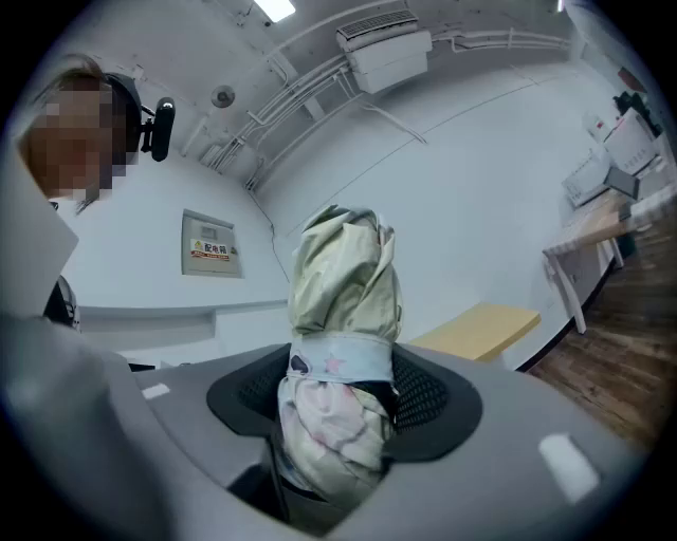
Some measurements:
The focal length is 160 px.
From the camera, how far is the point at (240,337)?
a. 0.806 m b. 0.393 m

a

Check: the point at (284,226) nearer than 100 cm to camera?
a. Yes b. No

b

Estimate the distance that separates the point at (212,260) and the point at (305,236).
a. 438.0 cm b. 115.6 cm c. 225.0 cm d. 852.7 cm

b

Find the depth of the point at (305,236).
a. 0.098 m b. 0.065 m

a

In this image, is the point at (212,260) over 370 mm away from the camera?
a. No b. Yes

b

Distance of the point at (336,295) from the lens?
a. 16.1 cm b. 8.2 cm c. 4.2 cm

b

